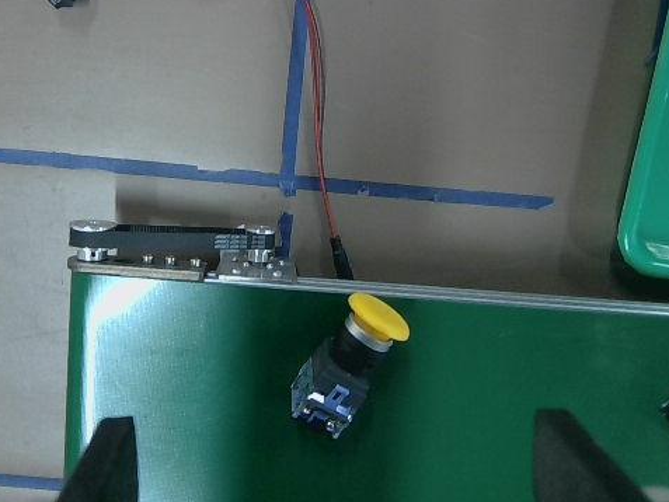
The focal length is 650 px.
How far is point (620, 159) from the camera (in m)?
0.448
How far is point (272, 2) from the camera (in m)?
0.431
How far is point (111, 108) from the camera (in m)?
0.439
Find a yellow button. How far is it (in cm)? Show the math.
Position in the image: (376, 317)
Endpoints: (348, 298), (407, 338)
Size in pixels = √((407 - 348)² + (338 - 298)²) = 71 px
Physical size ≈ 3.9 cm
Depth = focal length · physical size / size in pixels = 650 · 3.9 / 71 = 35.7 cm
